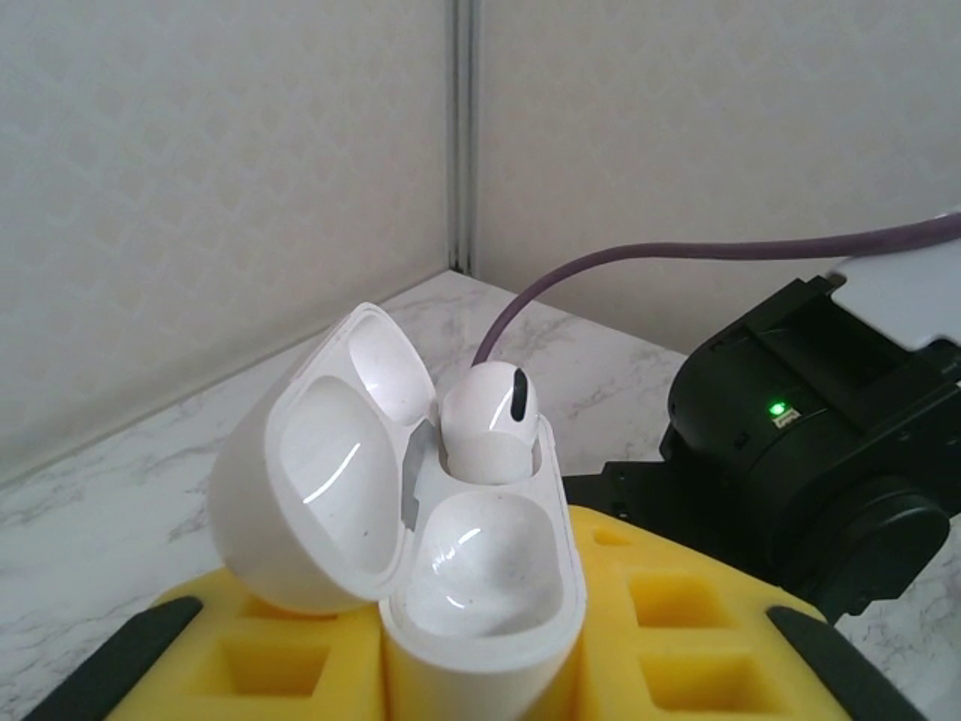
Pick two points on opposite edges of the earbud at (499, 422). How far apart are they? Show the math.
Actual size ≈ 1.4 cm
Edge pixels: (440, 422), (536, 422)
Apparent size = 536 − 440 = 96 px
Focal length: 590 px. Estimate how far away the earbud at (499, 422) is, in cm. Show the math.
Distance from the camera = focal length × actual size / apparent size = 590 × 1.4 / 96 = 8.6 cm
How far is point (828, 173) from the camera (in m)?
0.619
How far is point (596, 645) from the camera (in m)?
0.053
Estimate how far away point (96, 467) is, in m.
0.548
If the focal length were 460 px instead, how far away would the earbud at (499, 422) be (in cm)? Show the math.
Distance from the camera = focal length × actual size / apparent size = 460 × 1.4 / 96 = 6.7 cm
